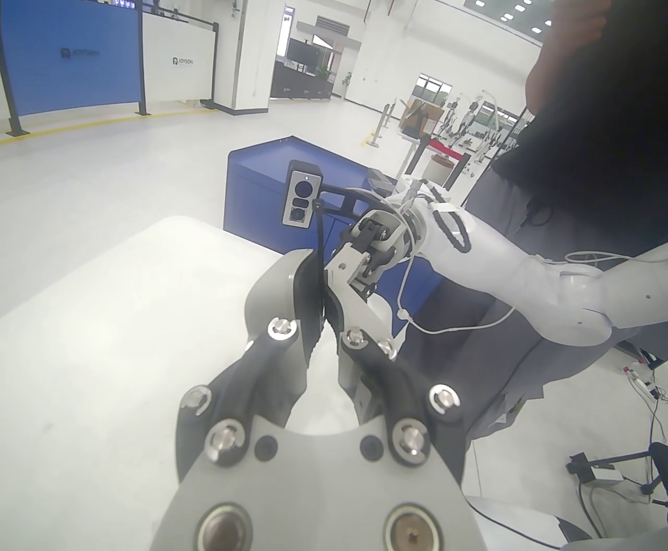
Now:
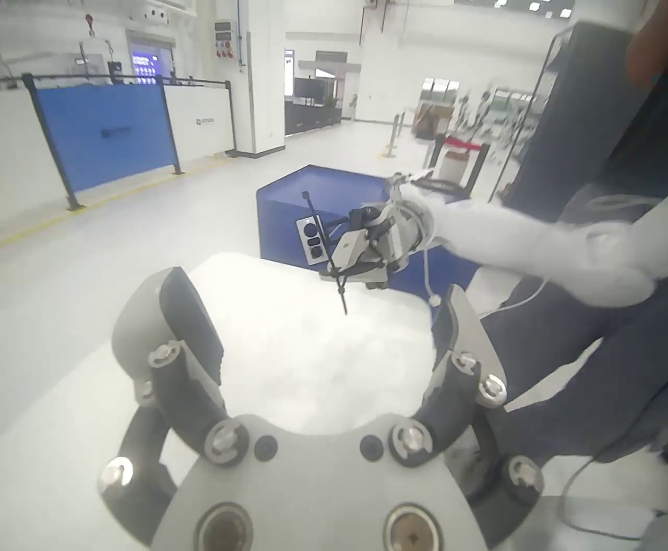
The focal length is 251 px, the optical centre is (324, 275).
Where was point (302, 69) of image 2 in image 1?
[299, 31]
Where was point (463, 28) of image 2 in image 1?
[467, 33]
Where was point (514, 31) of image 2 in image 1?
[513, 48]
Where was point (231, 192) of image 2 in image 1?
[201, 148]
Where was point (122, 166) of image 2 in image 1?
[78, 93]
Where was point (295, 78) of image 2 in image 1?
[291, 39]
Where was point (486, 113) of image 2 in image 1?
[470, 123]
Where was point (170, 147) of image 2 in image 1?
[138, 82]
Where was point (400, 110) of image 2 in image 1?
[391, 100]
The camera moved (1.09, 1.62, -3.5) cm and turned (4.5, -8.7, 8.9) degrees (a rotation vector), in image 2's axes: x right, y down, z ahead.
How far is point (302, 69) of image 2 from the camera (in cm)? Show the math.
Match in image 1: (299, 31)
Lens distortion: too large to triangulate
Depth: about 557.4 cm
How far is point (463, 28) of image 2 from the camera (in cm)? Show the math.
Match in image 1: (467, 33)
Lens distortion: too large to triangulate
Depth: about 450.4 cm
